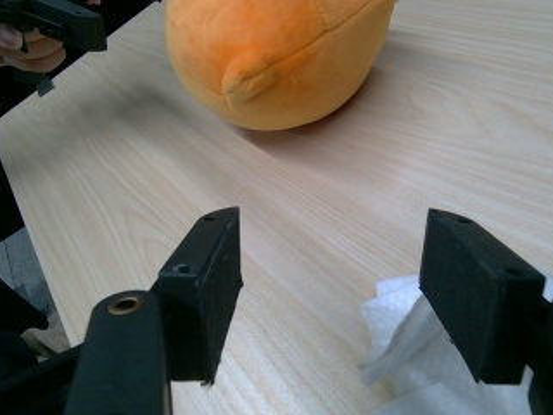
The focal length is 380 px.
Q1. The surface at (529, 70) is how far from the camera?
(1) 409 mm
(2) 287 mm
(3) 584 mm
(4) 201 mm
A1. (4)

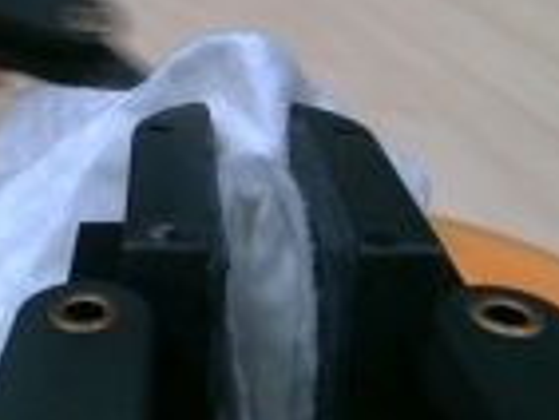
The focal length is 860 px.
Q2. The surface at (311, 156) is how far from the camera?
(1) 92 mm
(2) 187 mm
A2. (1)

